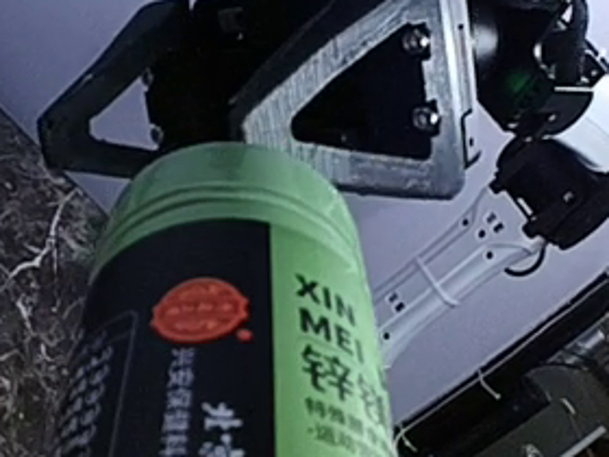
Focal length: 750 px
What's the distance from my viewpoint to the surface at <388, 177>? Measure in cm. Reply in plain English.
Looking through the camera, the surface at <388, 177> is about 19.2 cm away.
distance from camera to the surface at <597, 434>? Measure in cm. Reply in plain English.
The estimated depth of the surface at <597, 434> from the camera is 98.5 cm.
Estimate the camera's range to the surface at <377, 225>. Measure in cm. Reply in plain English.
Relative to the camera, the surface at <377, 225> sits at a depth of 85.1 cm.
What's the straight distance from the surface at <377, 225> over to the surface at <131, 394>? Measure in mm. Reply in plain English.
A straight line from the surface at <377, 225> to the surface at <131, 394> would be 772 mm long.
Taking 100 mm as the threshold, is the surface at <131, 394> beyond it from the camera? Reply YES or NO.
NO
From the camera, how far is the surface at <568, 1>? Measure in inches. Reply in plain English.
Looking through the camera, the surface at <568, 1> is about 12.0 in away.
